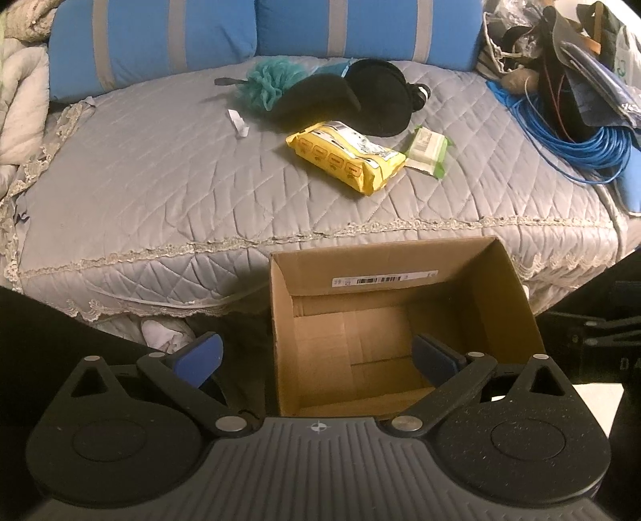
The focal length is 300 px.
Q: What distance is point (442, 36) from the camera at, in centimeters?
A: 54.7
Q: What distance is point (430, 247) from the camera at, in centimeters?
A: 30.4
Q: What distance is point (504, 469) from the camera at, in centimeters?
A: 3.9
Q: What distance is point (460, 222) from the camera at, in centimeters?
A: 36.7
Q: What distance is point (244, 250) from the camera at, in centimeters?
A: 33.5
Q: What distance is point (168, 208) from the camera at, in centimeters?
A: 34.5
